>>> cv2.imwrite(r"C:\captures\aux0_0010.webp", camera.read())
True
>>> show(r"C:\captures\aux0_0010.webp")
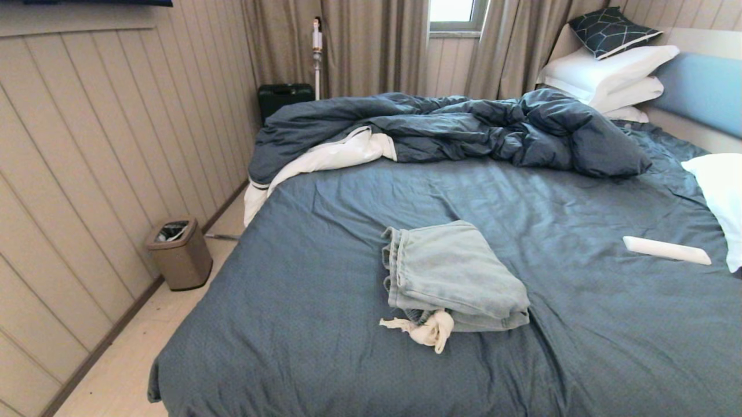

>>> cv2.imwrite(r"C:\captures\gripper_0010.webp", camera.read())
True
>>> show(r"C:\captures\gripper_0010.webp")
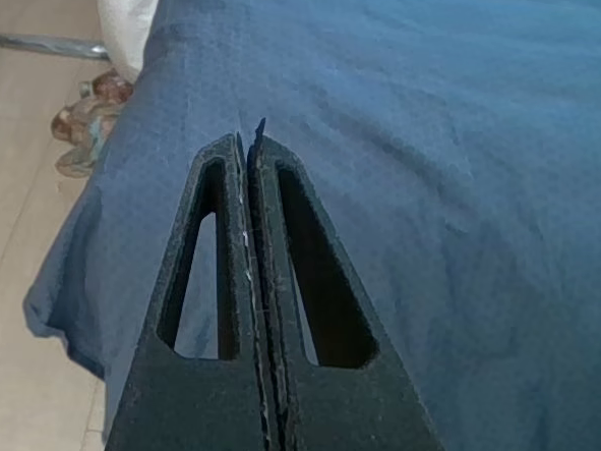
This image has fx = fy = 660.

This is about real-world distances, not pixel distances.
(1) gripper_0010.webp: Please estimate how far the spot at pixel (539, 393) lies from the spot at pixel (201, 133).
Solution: Approximately 27.3 centimeters.
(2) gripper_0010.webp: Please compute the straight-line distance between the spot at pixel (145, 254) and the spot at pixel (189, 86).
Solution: Approximately 11.2 centimeters.
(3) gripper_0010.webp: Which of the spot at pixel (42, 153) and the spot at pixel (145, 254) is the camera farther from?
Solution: The spot at pixel (42, 153).
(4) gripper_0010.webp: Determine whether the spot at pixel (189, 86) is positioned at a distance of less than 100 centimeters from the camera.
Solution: Yes.
